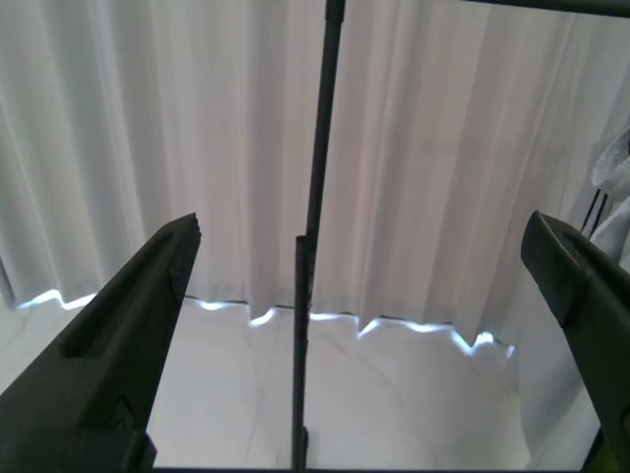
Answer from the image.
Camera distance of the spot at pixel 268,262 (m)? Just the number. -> 1.58
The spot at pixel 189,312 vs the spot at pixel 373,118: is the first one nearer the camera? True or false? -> False.
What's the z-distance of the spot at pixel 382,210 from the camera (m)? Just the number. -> 1.44
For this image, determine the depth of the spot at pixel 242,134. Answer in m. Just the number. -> 1.33
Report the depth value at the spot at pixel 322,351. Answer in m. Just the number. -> 1.53
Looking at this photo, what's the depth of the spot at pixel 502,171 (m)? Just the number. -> 1.31
